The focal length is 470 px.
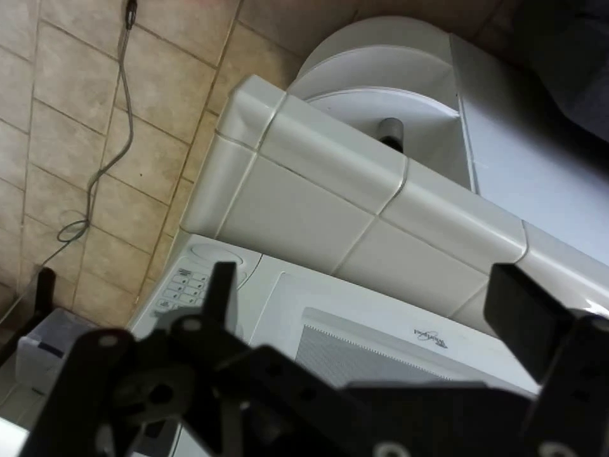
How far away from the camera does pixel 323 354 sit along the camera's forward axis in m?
0.513

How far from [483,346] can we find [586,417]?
52.1 centimetres

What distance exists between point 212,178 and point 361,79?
1.896 feet

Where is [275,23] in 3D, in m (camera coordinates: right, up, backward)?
(-0.083, 0.566, -1.288)

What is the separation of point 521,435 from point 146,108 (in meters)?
1.617

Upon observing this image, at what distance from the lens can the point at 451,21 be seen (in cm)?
120.8

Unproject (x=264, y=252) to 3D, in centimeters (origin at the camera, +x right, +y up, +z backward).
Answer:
(-5.3, -3.3, -61.8)

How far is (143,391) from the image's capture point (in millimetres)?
109

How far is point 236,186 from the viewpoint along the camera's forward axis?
1.821ft

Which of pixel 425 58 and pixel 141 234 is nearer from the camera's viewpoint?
pixel 425 58

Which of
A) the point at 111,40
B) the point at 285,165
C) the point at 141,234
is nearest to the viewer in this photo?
the point at 285,165

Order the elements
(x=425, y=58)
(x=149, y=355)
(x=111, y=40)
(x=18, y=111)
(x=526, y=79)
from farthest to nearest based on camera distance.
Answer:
(x=18, y=111) → (x=111, y=40) → (x=526, y=79) → (x=425, y=58) → (x=149, y=355)

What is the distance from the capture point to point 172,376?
111 millimetres

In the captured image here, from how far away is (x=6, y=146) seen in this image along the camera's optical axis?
1746mm

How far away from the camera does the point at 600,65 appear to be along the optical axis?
69.8cm

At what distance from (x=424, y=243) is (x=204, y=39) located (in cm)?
107.4

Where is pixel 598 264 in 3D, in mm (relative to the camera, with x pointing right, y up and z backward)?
(342, -42, -568)

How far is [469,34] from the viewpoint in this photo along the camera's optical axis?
4.003ft

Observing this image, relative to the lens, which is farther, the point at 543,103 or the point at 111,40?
the point at 111,40

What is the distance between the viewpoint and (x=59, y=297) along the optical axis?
2.282 metres

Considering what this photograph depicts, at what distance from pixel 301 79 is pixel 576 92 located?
523 mm

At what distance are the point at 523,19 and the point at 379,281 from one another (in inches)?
31.68

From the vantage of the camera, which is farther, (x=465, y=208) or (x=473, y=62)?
(x=473, y=62)
